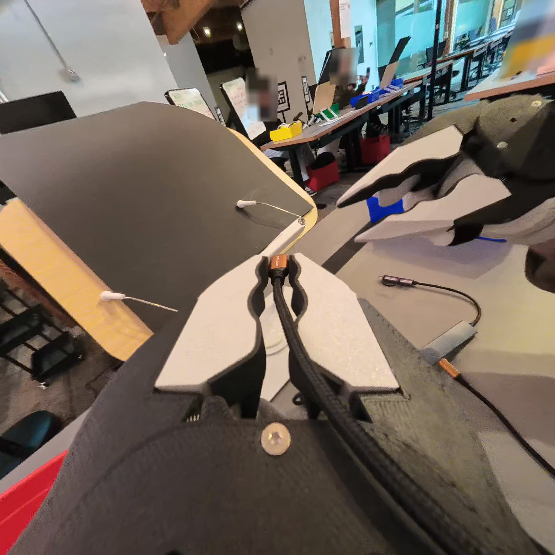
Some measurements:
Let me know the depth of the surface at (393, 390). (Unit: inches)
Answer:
2.4 in
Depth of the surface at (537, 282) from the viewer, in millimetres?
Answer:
253 mm
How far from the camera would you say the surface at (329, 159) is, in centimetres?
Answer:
290.0 cm
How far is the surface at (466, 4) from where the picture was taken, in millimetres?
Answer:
4651 mm
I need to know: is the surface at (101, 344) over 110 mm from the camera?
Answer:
Yes
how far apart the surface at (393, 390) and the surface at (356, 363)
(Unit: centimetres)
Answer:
1.1 cm
